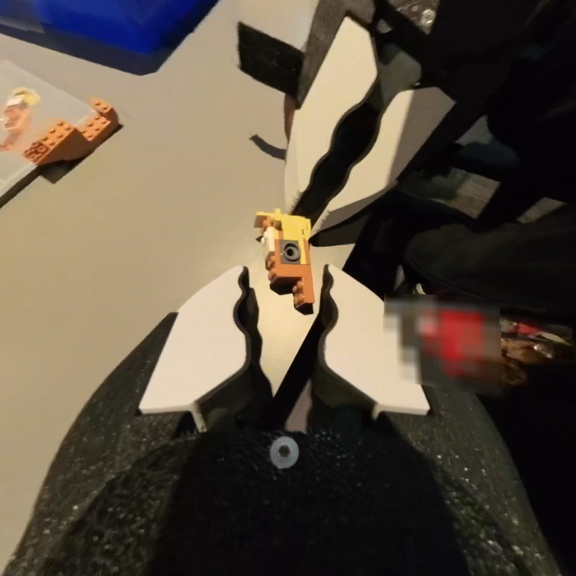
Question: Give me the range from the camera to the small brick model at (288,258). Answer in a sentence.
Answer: The small brick model at (288,258) lies at roughly 144 mm from the camera.

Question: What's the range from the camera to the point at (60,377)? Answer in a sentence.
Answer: The point at (60,377) has a depth from the camera of 144 mm.

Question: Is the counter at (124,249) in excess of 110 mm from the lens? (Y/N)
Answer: Y

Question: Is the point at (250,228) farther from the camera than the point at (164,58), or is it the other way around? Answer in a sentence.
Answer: Of the point at (250,228) and the point at (164,58), the one with the larger depth is the point at (164,58).

